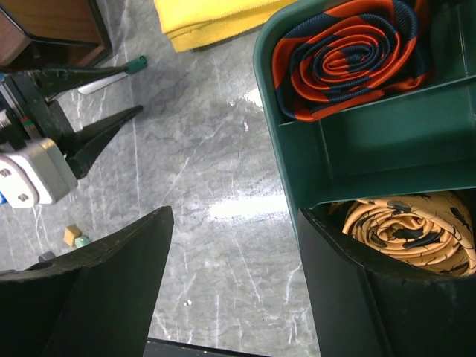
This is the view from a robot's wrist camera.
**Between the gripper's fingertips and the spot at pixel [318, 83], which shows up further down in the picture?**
The gripper's fingertips

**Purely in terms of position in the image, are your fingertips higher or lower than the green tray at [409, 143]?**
Lower

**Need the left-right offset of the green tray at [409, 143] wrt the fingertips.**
Right 0.13 m

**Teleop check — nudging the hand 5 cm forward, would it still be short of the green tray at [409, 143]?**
Yes

